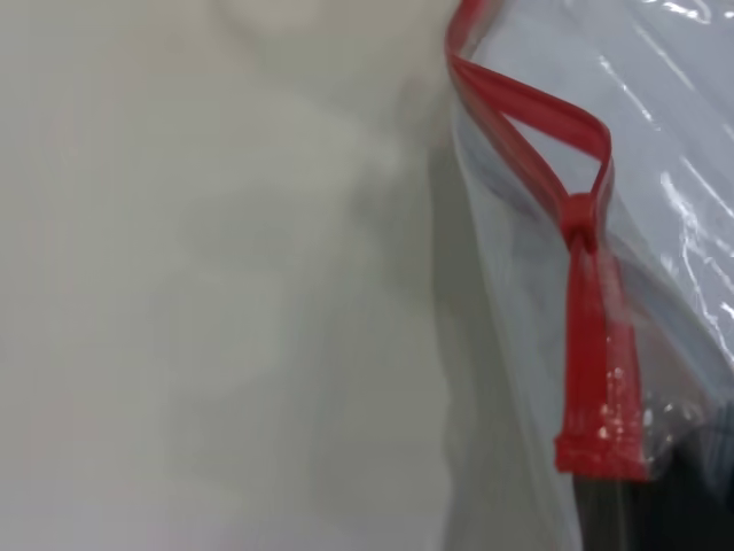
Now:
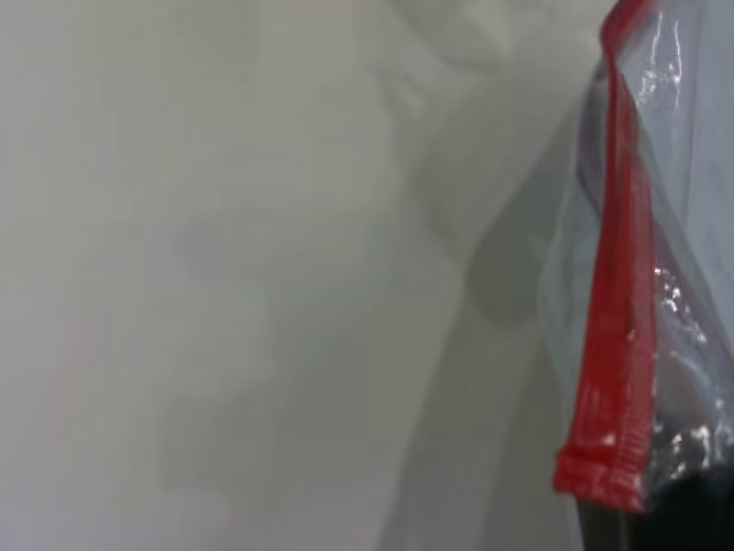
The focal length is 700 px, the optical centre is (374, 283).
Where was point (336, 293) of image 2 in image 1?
[279, 266]
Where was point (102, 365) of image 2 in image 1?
[60, 397]
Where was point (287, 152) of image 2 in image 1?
[198, 135]
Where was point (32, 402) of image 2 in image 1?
[0, 451]
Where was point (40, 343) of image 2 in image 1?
out of view
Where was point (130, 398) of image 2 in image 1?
[94, 423]
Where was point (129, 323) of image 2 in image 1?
[77, 349]
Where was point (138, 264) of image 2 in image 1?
[73, 288]
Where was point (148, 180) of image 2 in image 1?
[64, 201]
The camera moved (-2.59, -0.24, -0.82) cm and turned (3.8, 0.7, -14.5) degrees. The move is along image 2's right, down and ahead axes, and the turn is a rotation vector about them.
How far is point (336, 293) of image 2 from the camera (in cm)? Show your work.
Match in image 1: (279, 266)
Lens distortion: small
Without the rotation = (279, 266) rotated by (-3.8, -0.7, 14.5) degrees = (272, 288)
Parallax in x = 272 − 336 = -64 px
Pixels from centre = 272 − 374 = -102 px
Depth = (focal length × move right − pixels from centre × move ahead) / parallax = (700 × (-2.59) − (-102) × (-0.82)) / (-64) = (-1813 − 83.64) / (-64) = -1896.64 / (-64) = 29.6 cm
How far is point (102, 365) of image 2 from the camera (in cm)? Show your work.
Match in image 1: (60, 397)
Lens distortion: small
Without the rotation = (60, 397) rotated by (-3.8, -0.7, 14.5) degrees = (22, 360)
Parallax in x = 22 − 102 = -80 px
Pixels from centre = 22 − 374 = -352 px
Depth = (focal length × move right − pixels from centre × move ahead) / parallax = (700 × (-2.59) − (-352) × (-0.82)) / (-80) = (-1813 − 288.64) / (-80) = -2101.64 / (-80) = 26.3 cm
